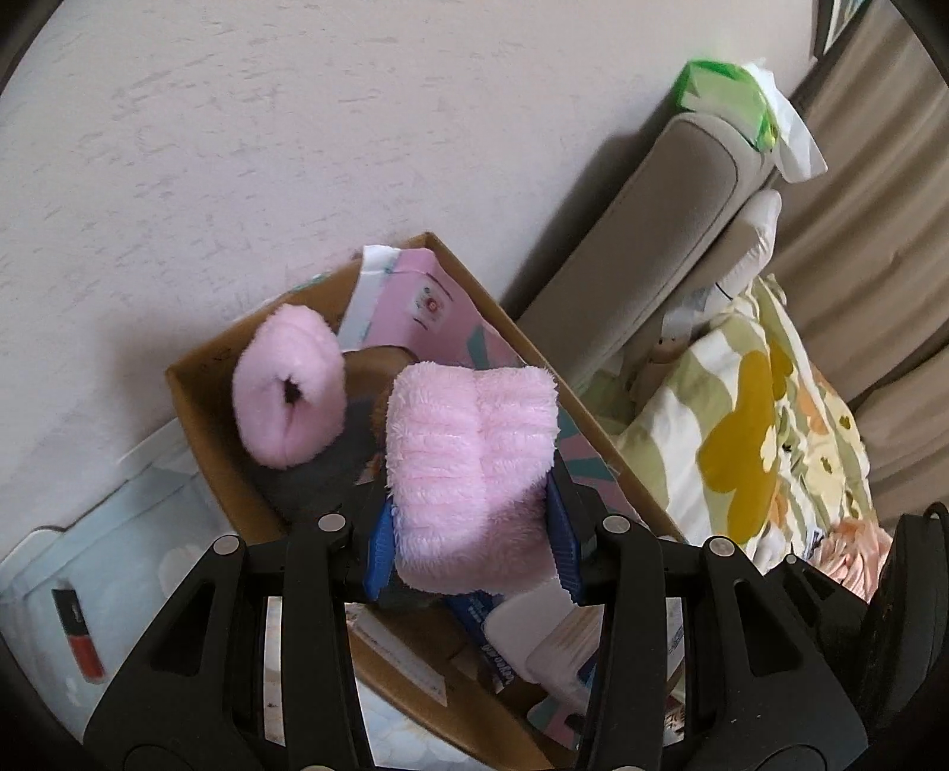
Question: Check whether the width of the pink fluffy roll at (469,440) is under 9 centimetres.
Answer: yep

